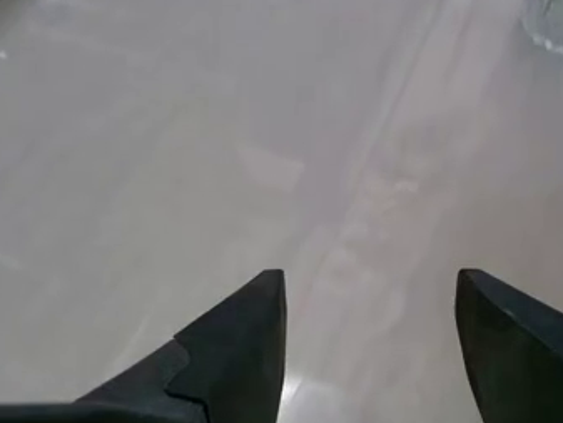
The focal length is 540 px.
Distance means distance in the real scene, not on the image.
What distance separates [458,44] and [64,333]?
22.9 cm

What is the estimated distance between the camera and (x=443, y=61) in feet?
0.876

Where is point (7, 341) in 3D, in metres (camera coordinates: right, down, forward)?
(-0.110, 0.052, 0.226)

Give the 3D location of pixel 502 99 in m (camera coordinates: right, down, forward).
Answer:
(0.107, -0.054, 0.253)

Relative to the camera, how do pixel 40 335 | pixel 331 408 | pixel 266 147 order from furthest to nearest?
1. pixel 266 147
2. pixel 40 335
3. pixel 331 408

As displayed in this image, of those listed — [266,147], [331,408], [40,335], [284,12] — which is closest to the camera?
[331,408]

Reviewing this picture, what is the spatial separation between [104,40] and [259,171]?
4.94 inches

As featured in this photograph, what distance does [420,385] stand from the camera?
0.198 m

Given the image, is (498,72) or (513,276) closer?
(513,276)

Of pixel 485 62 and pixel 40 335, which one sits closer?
pixel 40 335

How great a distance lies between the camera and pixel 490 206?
227 millimetres

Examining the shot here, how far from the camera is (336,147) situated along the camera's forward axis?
0.822 ft

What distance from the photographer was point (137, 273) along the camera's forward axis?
23.3 cm

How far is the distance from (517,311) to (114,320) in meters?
0.179

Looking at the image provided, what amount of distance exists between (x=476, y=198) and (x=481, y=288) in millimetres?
148

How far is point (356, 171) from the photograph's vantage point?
9.58 inches

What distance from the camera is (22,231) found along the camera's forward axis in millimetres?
250

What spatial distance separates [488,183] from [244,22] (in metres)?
0.156

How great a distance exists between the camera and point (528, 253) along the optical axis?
0.708 ft

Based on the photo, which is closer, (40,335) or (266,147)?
(40,335)

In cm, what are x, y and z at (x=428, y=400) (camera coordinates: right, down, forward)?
(5.4, 6.9, 19.5)

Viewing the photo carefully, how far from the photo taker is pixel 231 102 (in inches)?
10.65

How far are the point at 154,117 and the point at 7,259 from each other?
0.302 ft
